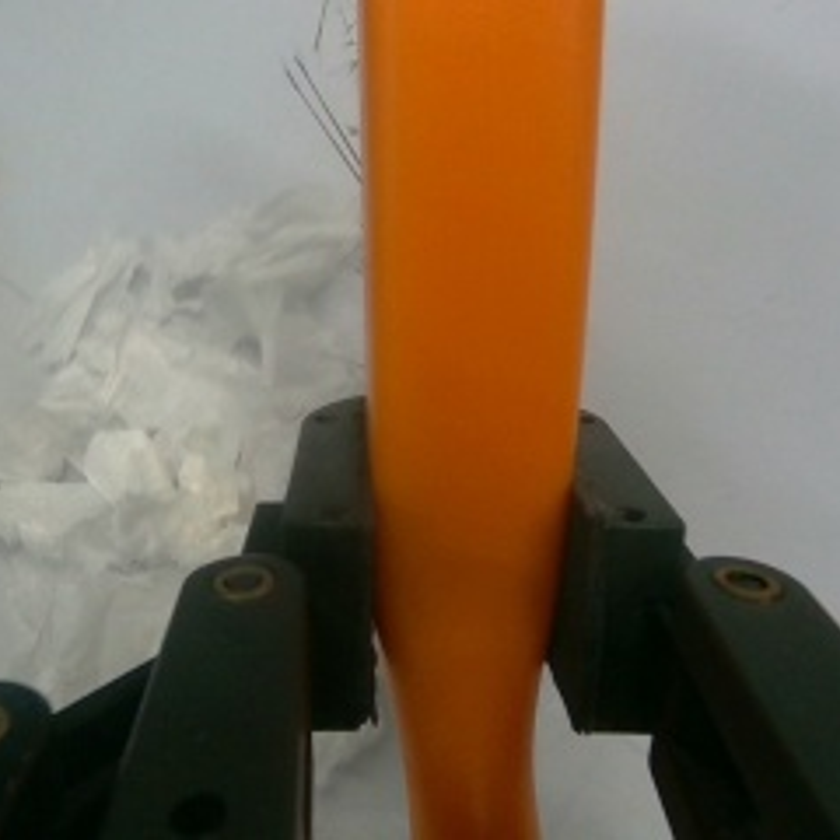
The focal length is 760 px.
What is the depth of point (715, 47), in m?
0.22
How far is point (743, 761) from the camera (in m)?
0.06
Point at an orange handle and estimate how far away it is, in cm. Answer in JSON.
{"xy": [481, 64], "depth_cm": 6.9}
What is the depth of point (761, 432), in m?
0.18
